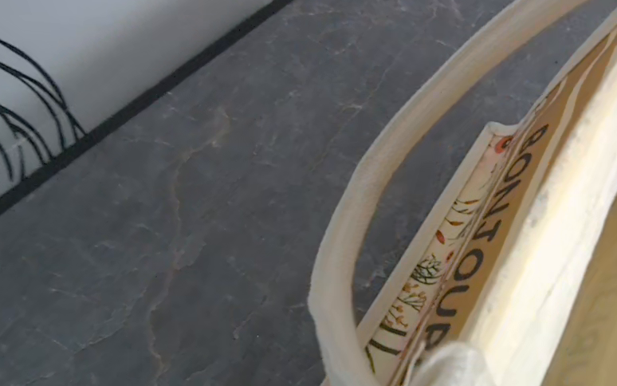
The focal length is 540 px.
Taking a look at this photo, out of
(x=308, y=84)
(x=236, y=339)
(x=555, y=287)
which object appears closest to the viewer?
(x=555, y=287)

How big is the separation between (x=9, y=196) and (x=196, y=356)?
19.9 cm

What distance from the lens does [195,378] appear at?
1.283ft

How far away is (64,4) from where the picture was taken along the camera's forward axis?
0.411m

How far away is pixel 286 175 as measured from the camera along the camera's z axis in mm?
440

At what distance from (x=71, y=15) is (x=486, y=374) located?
408 mm

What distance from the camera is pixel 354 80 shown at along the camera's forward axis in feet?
1.534

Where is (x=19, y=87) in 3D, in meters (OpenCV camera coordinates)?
(-0.195, -0.070, 0.432)

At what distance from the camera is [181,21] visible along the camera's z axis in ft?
1.580

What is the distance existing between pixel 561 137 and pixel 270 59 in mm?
393

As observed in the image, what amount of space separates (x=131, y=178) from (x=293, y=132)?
126 mm

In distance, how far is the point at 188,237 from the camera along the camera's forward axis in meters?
0.429

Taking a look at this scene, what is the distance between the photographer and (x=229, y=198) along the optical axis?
43.7 centimetres

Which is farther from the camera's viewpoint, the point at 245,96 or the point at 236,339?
the point at 245,96

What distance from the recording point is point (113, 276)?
424 mm

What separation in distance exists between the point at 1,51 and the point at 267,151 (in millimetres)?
181

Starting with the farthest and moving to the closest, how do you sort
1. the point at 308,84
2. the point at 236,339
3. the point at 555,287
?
the point at 308,84 → the point at 236,339 → the point at 555,287

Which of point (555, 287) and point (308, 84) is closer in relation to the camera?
point (555, 287)

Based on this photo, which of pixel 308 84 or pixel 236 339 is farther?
pixel 308 84

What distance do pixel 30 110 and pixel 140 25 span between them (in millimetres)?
98

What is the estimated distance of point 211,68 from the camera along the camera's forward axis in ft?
1.583

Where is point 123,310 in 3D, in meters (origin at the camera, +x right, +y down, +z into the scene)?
(-0.123, 0.078, 0.414)

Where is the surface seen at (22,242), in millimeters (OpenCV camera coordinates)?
(-196, 33, 439)
